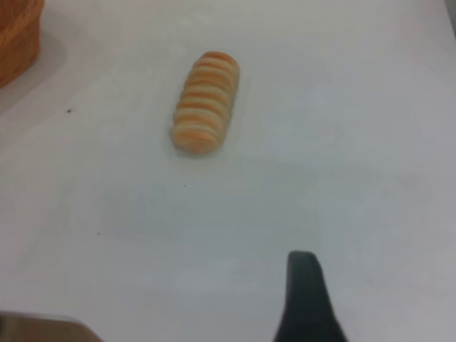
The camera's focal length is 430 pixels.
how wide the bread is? Roughly 64 millimeters
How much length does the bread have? Roughly 132 millimeters
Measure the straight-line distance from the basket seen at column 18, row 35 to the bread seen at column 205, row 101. Roughly 215 millimeters
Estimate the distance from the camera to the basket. Roughly 478 millimeters
